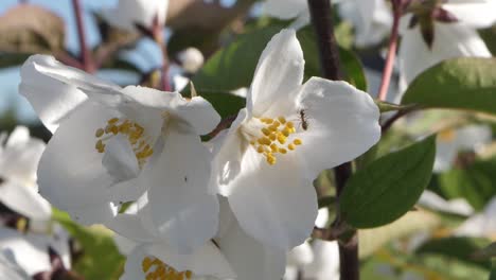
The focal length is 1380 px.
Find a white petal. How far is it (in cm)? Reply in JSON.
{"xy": [181, 191], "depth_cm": 23.9}
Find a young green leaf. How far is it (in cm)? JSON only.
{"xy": [388, 186], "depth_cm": 25.1}
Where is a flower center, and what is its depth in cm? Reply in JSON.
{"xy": [271, 137], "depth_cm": 24.5}
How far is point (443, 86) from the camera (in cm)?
26.0
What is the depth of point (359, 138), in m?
0.24
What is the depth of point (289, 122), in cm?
24.7
